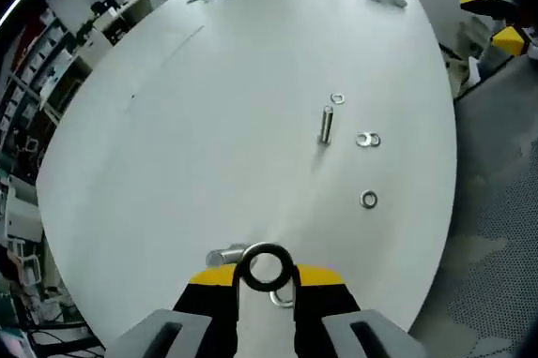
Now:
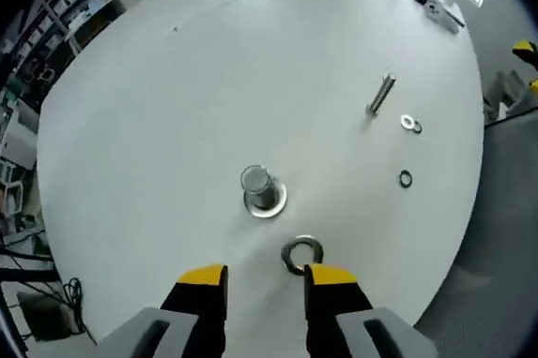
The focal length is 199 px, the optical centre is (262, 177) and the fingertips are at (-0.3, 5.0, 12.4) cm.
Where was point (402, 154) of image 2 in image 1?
[362, 174]
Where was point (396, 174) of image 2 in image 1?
[359, 197]
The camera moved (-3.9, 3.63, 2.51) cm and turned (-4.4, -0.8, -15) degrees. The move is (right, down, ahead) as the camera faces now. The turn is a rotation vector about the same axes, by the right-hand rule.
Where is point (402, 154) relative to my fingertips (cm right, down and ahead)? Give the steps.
Same point in image 1: (362, 174)
Lens distortion: too large to triangulate
Depth by eye ~ 17.9 cm
Right of the camera ~ 15.4 cm
Down from the camera ~ -2.6 cm
Offset = (right, down, depth) - fingertips = (15.4, -2.6, 17.9) - (-0.3, 5.0, 12.4) = (15.7, -7.6, 5.5) cm
Would closing now pinch that exact spot? no
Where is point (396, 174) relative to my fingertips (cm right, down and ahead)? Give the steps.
Same point in image 1: (359, 197)
Lens distortion: too large to triangulate
Depth by eye ~ 17.3 cm
Right of the camera ~ 13.9 cm
Down from the camera ~ -0.3 cm
Offset = (right, down, depth) - fingertips = (13.9, -0.3, 17.3) - (-0.3, 5.0, 12.4) = (14.2, -5.3, 4.9) cm
Would closing now pinch that exact spot? no
